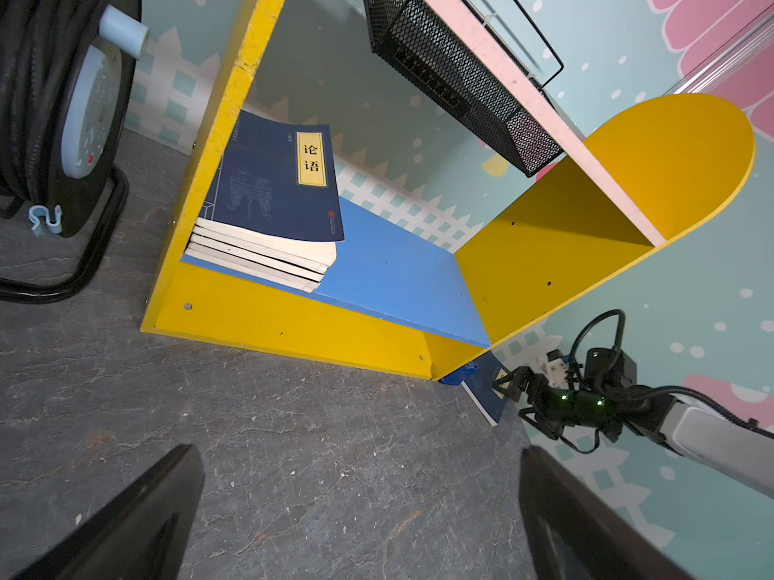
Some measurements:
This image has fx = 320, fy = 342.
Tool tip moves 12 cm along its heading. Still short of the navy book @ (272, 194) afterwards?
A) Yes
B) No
A) Yes

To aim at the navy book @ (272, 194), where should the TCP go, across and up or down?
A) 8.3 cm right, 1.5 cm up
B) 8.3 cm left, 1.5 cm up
B) 8.3 cm left, 1.5 cm up

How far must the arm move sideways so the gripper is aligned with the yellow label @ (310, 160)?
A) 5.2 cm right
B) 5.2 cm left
B) 5.2 cm left

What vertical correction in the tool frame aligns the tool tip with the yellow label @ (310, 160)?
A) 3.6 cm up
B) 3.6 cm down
A) 3.6 cm up

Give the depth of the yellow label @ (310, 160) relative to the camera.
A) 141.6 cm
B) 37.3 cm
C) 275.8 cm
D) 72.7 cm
B) 37.3 cm

